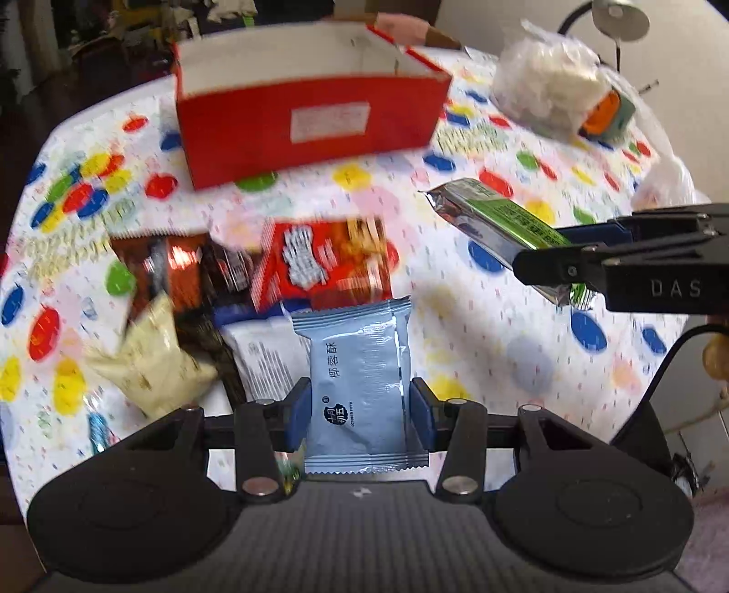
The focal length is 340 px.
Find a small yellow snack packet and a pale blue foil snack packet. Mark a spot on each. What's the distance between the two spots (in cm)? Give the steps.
Small yellow snack packet: pixel (158, 375), depth: about 15.7 cm
Pale blue foil snack packet: pixel (360, 429), depth: about 14.3 cm
Gap in the image plane: about 11.0 cm
Depth gap = 15.7 - 14.3 = 1.4 cm
Total distance = sqrt(gap in the image plane^2 + depth gap^2) = sqrt(11.0^2 + 1.4^2) = 11.1 cm
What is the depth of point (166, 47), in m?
1.912
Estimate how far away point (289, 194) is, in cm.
31.1
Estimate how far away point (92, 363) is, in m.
0.145
